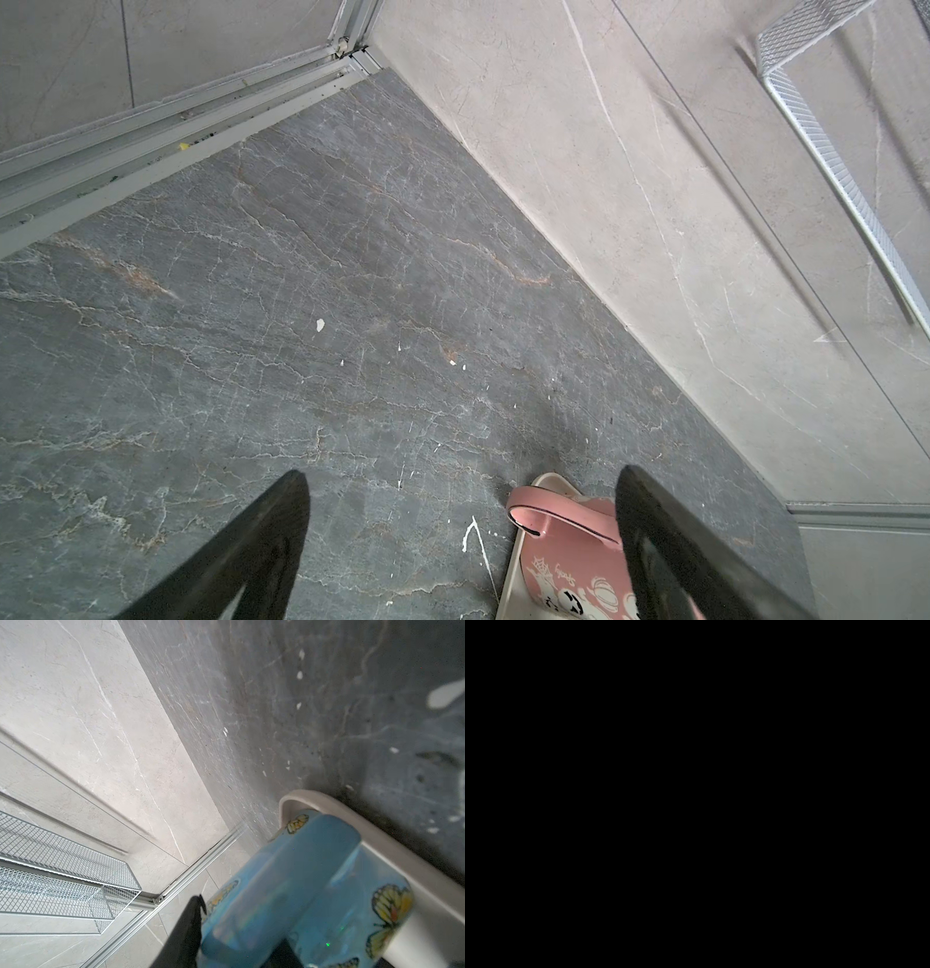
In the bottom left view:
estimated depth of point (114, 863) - 53.7 cm
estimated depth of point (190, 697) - 20.4 cm
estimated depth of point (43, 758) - 31.0 cm
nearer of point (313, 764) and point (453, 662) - Point (453, 662)
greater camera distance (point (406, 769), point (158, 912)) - Point (158, 912)
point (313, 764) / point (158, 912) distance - 91.0 cm
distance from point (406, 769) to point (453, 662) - 3.3 cm
